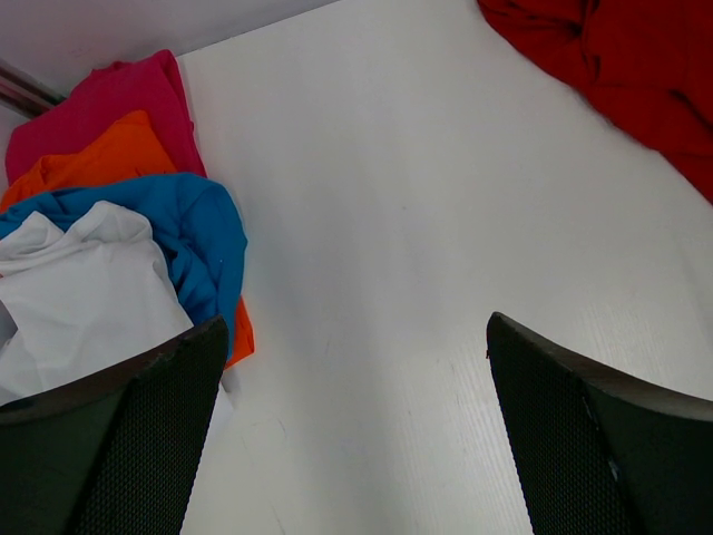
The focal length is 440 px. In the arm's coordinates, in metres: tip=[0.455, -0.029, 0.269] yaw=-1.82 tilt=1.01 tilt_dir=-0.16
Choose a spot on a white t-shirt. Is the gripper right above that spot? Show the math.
White t-shirt: pixel (90, 290)
Spot straight below the gripper: (400, 322)
Gap right in the picture ≈ -0.246 m
Gap up in the picture ≈ 0.028 m
Picture right, in the arm's axes = (cos(yaw), sin(yaw)) = (cos(-1.82), sin(-1.82)) = (-0.247, -0.969)
Picture up, in the arm's axes = (-sin(yaw), cos(yaw)) = (0.969, -0.247)
Move = gap right × picture right + gap up × picture up = -0.246 × (-0.247, -0.969) + 0.028 × (0.969, -0.247) = (0.088, 0.231) m
Goal = tip + move = (0.455, -0.029) + (0.088, 0.231) = (0.543, 0.202) m
Distance to move = √(0.088² + 0.231²) = 0.247 m
Lined up (within 0.02 m)? 0.247 ≥ 0.02, so no
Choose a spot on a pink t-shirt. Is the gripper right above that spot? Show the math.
Pink t-shirt: pixel (106, 106)
Spot straight below the gripper: (400, 322)
Gap right in the picture ≈ -0.280 m
Gap up in the picture ≈ 0.212 m
Picture right, in the arm's axes = (cos(yaw), sin(yaw)) = (cos(-1.82), sin(-1.82)) = (-0.247, -0.969)
Picture up, in the arm's axes = (-sin(yaw), cos(yaw)) = (0.969, -0.247)
Move = gap right × picture right + gap up × picture up = -0.280 × (-0.247, -0.969) + 0.212 × (0.969, -0.247) = (0.275, 0.219) m
Goal = tip + move = (0.455, -0.029) + (0.275, 0.219) = (0.730, 0.190) m
Distance to move = √(0.275² + 0.219²) = 0.352 m
Lined up (within 0.02 m)? 0.352 ≥ 0.02, so no
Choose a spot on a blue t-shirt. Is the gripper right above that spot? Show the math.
Blue t-shirt: pixel (202, 229)
Spot straight below the gripper: (400, 322)
Gap right in the picture ≈ -0.177 m
Gap up in the picture ≈ 0.087 m
Picture right, in the arm's axes = (cos(yaw), sin(yaw)) = (cos(-1.82), sin(-1.82)) = (-0.247, -0.969)
Picture up, in the arm's axes = (-sin(yaw), cos(yaw)) = (0.969, -0.247)
Move = gap right × picture right + gap up × picture up = -0.177 × (-0.247, -0.969) + 0.087 × (0.969, -0.247) = (0.128, 0.150) m
Goal = tip + move = (0.455, -0.029) + (0.128, 0.150) = (0.583, 0.121) m
Distance to move = √(0.128² + 0.150²) = 0.197 m
Lined up (within 0.02 m)? 0.197 ≥ 0.02, so no
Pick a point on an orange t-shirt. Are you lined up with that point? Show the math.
Orange t-shirt: pixel (106, 162)
Spot straight below the gripper: (400, 322)
Gap right in the picture ≈ -0.270 m
Gap up in the picture ≈ 0.152 m
Picture right, in the arm's axes = (cos(yaw), sin(yaw)) = (cos(-1.82), sin(-1.82)) = (-0.247, -0.969)
Picture up, in the arm's axes = (-sin(yaw), cos(yaw)) = (0.969, -0.247)
Move = gap right × picture right + gap up × picture up = -0.270 × (-0.247, -0.969) + 0.152 × (0.969, -0.247) = (0.214, 0.224) m
Goal = tip + move = (0.455, -0.029) + (0.214, 0.224) = (0.669, 0.195) m
Distance to move = √(0.214² + 0.224²) = 0.310 m
Lined up (within 0.02 m)? 0.310 ≥ 0.02, so no
